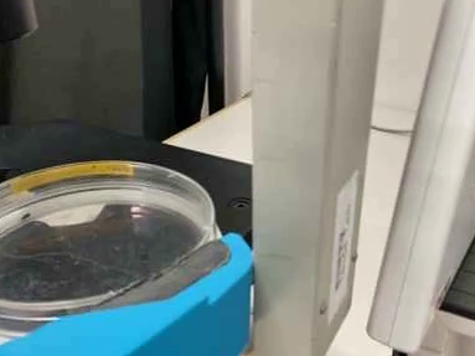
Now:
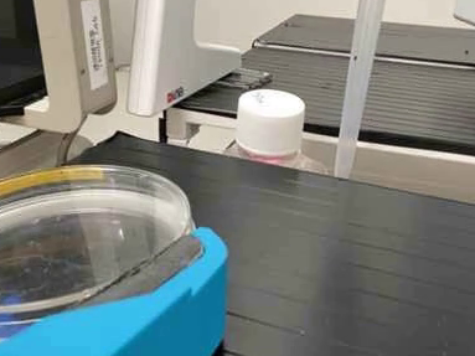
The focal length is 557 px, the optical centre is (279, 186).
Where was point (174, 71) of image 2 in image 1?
[450, 262]
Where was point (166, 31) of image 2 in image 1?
[458, 211]
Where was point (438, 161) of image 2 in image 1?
out of view
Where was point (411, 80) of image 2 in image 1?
out of view
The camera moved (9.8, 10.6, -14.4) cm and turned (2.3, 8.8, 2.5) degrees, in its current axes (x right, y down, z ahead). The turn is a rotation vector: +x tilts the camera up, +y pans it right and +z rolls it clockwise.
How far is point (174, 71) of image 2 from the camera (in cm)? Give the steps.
Same point in image 1: (450, 262)
Lens distortion: small
With the camera's turn undone = (450, 262) rotated by (-2.3, -8.8, -2.5) degrees = (364, 276)
Parallax in y = 276 − 71 = 205 px
Pixels from centre = 276 − 186 = 90 px
Depth = (focal length × move down − pixels from centre × move ahead) ÷ parallax = (557 × 10.6 − 90 × (-14.4)) ÷ 205 = (5904.2 − (-1296)) ÷ 205 = 7200.2 ÷ 205 = 35.1 cm
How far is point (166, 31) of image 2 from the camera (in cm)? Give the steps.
Same point in image 1: (458, 211)
Lens distortion: small
With the camera's turn undone = (458, 211) rotated by (-2.3, -8.8, -2.5) degrees = (369, 226)
Parallax in x = 369 − 166 = 203 px
Pixels from centre = 369 − 279 = 90 px
Depth = (focal length × move right − pixels from centre × move ahead) ÷ parallax = (557 × 9.8 − 90 × (-14.4)) ÷ 203 = (5458.6 − (-1296)) ÷ 203 = 6754.6 ÷ 203 = 33.3 cm
